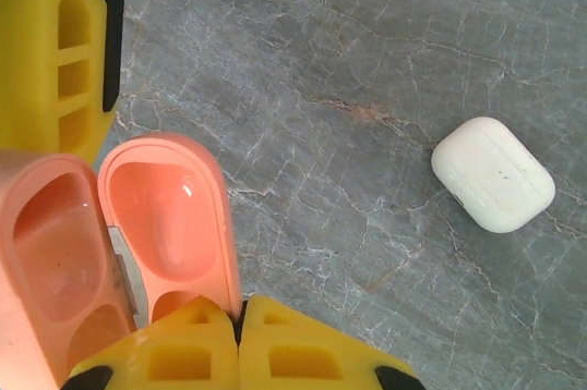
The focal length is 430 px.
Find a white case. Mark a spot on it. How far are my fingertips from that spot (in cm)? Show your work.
Where the fingertips would meet: pixel (243, 318), depth ≈ 9.3 cm
White case: pixel (489, 170), depth ≈ 22.1 cm
Ahead = object depth - fingertip depth = 22.1 - 9.3 = 12.8 cm
Right of the fingertips ≈ 12.9 cm
Down from the fingertips ≈ -2.9 cm
Straight-line distance = √(ahead² + right² + down²) = √(12.8² + 12.9² + (-2.9)²) = 18.4 cm
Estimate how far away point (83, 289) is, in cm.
7.6
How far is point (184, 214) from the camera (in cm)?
7.7
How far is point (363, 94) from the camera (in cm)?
25.4
